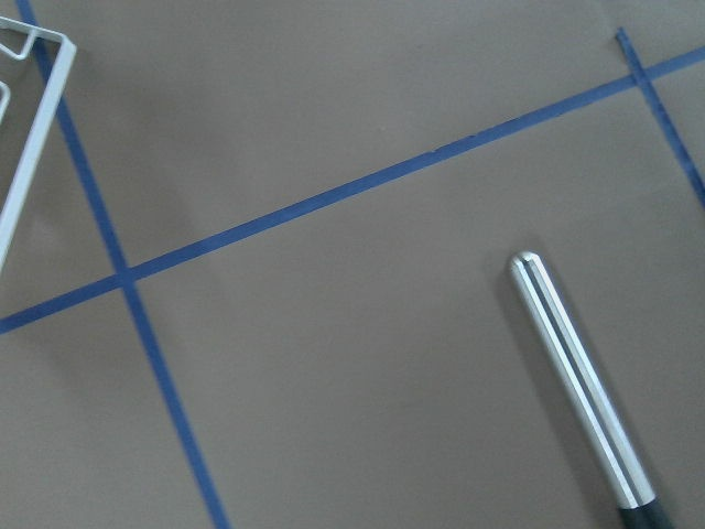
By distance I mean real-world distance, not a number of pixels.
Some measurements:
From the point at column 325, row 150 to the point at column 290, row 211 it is 5.0 centimeters.
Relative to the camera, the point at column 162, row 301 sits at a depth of 35.0 centimeters.
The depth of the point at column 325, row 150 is 36.4 centimeters.
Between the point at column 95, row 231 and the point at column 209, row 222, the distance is 7.9 centimeters.
